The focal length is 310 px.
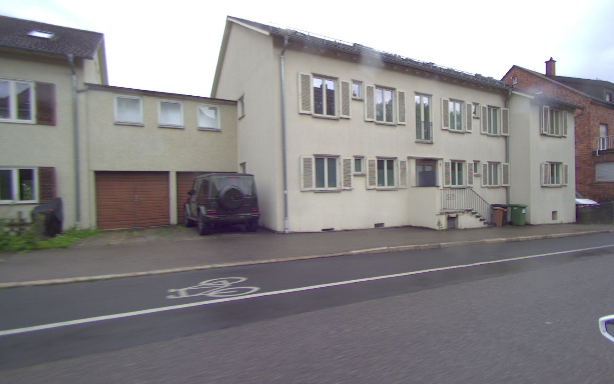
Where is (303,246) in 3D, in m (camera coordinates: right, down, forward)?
(-0.20, 1.81, 11.31)

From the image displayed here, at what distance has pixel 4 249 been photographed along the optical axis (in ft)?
22.2

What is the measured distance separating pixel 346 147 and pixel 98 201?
993cm

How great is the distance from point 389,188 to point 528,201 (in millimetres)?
8749

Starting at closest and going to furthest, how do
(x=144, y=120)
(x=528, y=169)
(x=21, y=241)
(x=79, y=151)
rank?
(x=21, y=241) → (x=79, y=151) → (x=144, y=120) → (x=528, y=169)

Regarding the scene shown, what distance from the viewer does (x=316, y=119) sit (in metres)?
11.6

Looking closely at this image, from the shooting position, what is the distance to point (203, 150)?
13967 mm

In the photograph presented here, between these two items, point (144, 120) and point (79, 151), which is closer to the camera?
point (79, 151)

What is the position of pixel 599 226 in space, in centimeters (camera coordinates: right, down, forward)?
(1395, 149, 1514)

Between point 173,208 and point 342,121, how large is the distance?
7.94 meters

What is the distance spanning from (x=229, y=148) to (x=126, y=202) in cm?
477

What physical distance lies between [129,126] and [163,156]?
168 cm

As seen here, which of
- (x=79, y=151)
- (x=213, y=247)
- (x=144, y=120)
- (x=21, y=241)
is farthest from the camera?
(x=144, y=120)

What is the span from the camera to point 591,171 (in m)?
22.8

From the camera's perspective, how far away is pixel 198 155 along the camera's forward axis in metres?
13.9

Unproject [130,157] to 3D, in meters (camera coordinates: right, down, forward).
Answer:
(-7.18, -1.41, 12.64)

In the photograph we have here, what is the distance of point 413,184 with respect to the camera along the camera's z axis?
13.5 m

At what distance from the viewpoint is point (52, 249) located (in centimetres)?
703

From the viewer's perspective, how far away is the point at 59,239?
26.1ft

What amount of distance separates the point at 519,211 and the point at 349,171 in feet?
33.5

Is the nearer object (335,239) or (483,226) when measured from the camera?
(335,239)

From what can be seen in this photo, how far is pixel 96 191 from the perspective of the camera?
1233 cm
